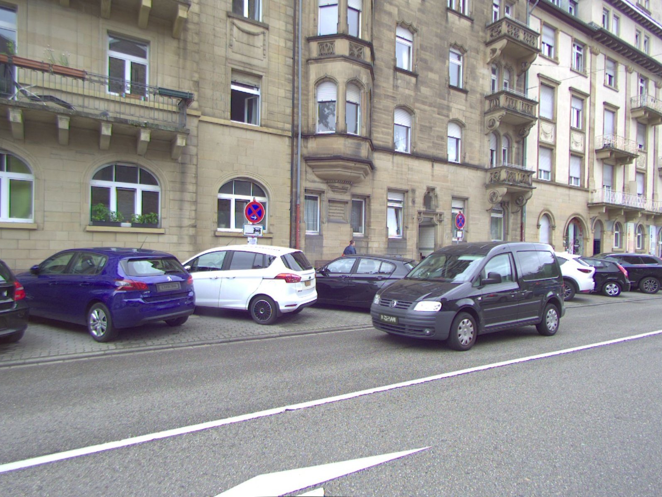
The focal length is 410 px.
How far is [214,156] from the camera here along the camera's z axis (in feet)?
45.2

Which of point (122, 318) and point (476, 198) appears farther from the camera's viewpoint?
point (476, 198)

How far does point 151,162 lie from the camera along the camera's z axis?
12.2m

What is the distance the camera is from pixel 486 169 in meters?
21.9

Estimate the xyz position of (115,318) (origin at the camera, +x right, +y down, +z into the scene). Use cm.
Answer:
(-345, 108, 634)

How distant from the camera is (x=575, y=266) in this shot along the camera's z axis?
1476 cm

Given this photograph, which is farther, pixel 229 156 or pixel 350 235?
pixel 350 235

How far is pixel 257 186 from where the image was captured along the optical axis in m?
15.5

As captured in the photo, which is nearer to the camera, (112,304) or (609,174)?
(112,304)

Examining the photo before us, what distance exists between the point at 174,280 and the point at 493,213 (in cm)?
1999

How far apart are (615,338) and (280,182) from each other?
1105 cm

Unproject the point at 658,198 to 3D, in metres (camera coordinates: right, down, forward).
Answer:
(27.10, -4.01, 35.40)

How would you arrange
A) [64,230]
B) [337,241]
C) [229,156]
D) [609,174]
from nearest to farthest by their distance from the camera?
1. [64,230]
2. [229,156]
3. [337,241]
4. [609,174]

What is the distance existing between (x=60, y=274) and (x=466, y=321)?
7.05 meters

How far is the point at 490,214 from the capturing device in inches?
935

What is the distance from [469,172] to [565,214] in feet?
31.4

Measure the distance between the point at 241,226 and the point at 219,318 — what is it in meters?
3.33

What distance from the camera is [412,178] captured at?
1910 cm

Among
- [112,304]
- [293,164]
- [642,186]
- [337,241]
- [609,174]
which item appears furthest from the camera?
[642,186]

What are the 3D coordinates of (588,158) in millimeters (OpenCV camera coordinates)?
(17169, -5761, 28356)

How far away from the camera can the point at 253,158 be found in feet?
47.8

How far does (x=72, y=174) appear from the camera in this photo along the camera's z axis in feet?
36.3

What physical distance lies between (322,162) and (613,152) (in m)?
24.6
